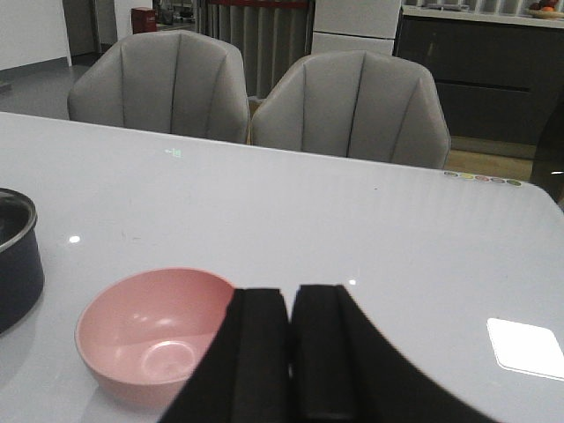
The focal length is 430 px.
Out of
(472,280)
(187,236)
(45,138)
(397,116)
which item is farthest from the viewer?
(397,116)

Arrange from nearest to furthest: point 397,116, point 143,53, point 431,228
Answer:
point 431,228 → point 397,116 → point 143,53

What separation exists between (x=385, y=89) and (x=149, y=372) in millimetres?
922

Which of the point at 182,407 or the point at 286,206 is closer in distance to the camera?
the point at 182,407

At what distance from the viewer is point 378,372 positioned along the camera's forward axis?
72 mm

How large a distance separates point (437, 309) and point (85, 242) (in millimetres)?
429

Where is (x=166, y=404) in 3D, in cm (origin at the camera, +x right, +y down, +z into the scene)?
(-8.3, 14.9, 32.0)

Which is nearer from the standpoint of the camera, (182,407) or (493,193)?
(182,407)

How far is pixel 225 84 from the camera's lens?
1126 mm

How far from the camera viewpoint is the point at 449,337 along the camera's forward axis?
0.440m

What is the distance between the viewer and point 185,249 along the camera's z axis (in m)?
0.548

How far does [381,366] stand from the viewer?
74 millimetres

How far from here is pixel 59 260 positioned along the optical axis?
0.512 meters

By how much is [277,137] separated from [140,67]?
0.431m

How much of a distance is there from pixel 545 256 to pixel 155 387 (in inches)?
21.01

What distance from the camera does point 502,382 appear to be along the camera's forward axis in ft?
1.294

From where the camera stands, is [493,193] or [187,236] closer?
[187,236]

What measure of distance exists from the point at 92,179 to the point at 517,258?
0.647 meters

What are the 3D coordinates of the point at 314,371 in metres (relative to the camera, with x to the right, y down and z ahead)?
(0.006, 0.031, 0.079)

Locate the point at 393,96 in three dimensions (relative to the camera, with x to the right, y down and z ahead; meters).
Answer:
(0.284, -0.261, 1.083)

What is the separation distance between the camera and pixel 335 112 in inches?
44.89

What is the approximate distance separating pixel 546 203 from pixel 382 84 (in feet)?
1.644

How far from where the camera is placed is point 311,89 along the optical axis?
112.9 cm
